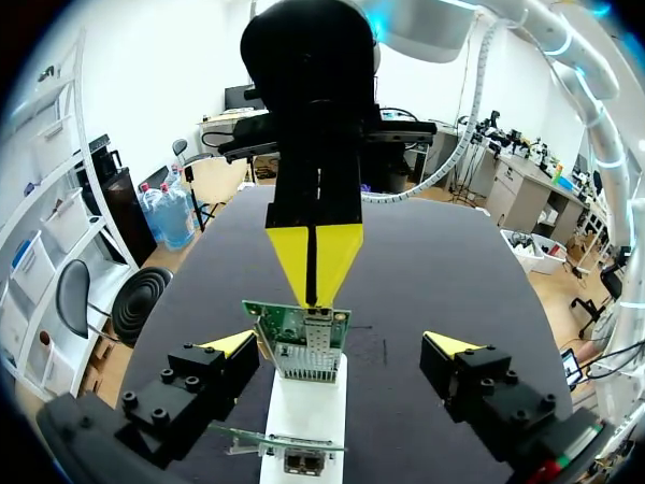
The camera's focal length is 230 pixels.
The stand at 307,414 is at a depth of 174 millimeters.
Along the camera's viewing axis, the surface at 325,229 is 112 millimeters out.
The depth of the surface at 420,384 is 207 millimeters.
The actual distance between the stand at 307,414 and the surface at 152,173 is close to 2427 millimeters.
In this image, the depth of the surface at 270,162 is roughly 2919 millimeters.
